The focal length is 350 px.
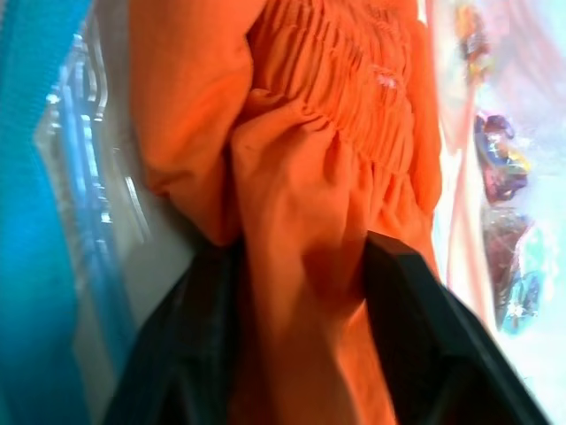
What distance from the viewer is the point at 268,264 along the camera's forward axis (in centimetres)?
7.5

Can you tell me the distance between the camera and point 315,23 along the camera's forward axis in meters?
0.099

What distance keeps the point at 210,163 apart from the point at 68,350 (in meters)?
0.051

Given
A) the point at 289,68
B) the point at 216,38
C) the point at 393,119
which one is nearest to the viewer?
the point at 216,38

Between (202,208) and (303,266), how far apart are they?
0.089ft

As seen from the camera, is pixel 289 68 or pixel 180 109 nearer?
pixel 180 109

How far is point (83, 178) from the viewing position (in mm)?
82

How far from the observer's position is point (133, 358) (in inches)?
2.42

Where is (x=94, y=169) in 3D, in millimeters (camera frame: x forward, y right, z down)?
(84, -45, -10)

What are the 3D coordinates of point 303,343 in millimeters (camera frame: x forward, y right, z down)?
(75, 5, 28)

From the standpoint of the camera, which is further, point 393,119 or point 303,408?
point 393,119

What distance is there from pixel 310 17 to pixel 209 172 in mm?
56

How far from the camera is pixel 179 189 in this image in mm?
80

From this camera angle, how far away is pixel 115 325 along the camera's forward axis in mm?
82

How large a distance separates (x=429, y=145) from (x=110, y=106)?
128mm

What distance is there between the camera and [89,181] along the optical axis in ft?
0.273

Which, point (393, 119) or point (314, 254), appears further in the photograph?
point (393, 119)

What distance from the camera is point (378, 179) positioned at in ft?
0.384

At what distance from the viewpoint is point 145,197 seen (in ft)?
0.279

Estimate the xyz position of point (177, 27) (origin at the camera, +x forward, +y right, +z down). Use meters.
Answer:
(0.067, -0.020, -0.036)

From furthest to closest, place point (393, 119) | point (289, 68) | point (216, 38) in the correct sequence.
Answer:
1. point (393, 119)
2. point (289, 68)
3. point (216, 38)

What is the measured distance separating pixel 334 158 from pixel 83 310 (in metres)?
0.072

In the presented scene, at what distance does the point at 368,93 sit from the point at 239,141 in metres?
0.055
